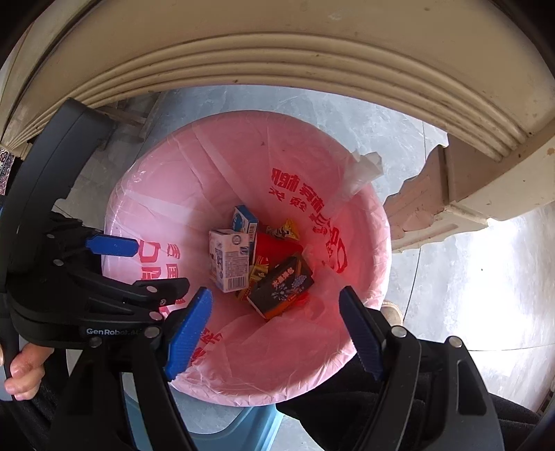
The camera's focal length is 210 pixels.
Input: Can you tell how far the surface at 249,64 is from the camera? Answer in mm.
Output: ~73 millimeters
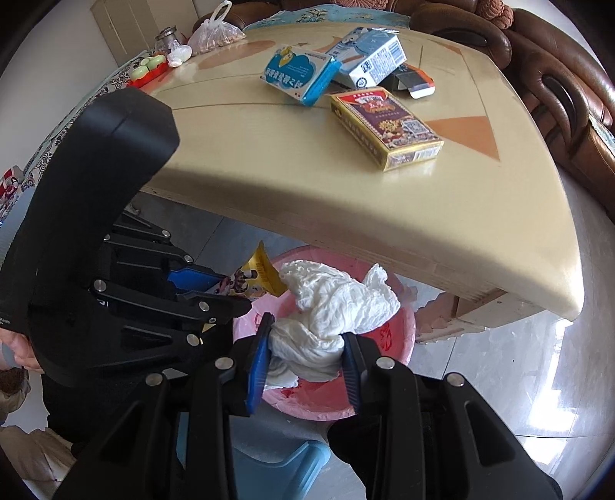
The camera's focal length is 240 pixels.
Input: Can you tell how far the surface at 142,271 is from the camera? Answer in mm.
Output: ~123 millimeters
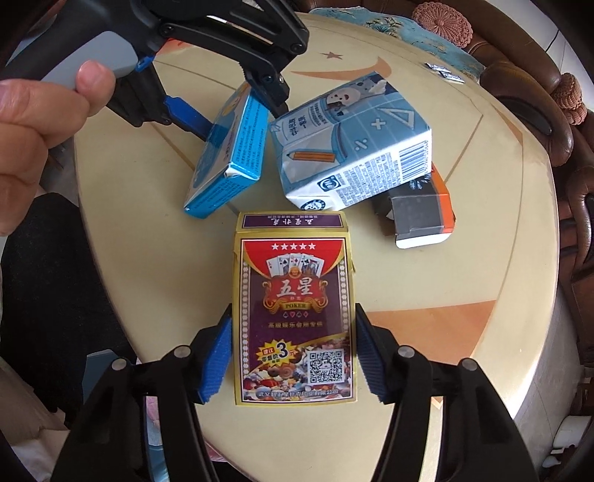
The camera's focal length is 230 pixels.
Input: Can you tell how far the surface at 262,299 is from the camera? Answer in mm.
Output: ~105 millimeters
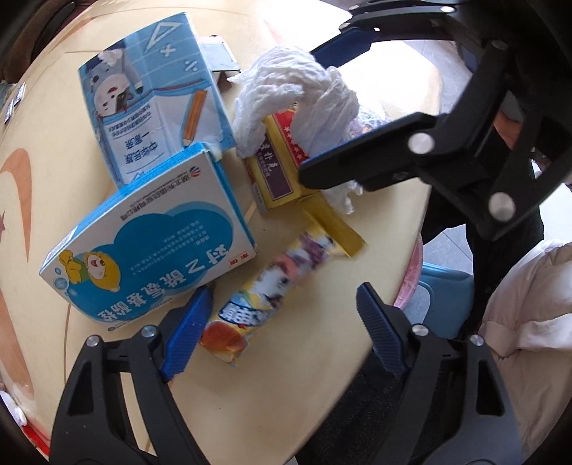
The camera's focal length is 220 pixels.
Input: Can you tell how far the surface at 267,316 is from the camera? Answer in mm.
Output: ~99 millimeters
